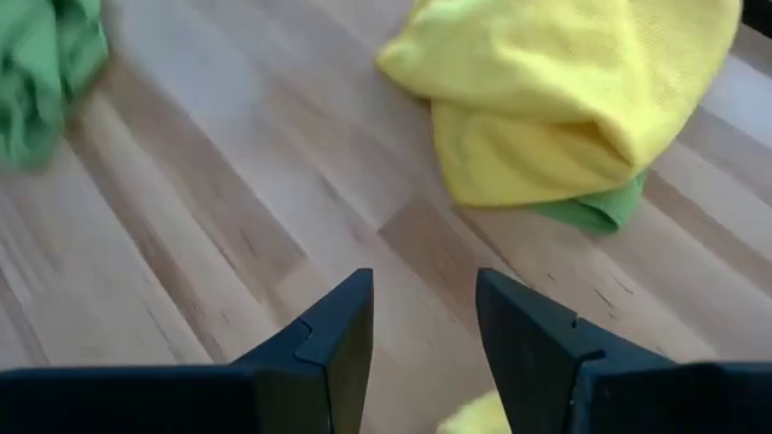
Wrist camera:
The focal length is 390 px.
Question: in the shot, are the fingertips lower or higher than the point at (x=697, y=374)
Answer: In the shot, the fingertips appear higher than the point at (x=697, y=374).

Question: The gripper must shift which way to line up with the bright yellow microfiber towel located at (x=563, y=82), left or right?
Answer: Should be right.

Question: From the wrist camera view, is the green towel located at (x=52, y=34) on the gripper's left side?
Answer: Yes.

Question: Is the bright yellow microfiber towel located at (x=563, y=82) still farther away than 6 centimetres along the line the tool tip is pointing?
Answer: Yes.

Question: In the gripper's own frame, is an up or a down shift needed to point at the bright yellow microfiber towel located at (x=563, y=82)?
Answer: The gripper should go up.

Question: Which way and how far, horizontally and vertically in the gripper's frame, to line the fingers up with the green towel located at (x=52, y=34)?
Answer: It's 11.2 inches to the left and 3.3 inches up.

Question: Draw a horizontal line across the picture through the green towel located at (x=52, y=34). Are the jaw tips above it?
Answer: No.

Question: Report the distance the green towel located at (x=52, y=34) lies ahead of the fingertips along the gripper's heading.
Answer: The green towel located at (x=52, y=34): 9.6 inches.

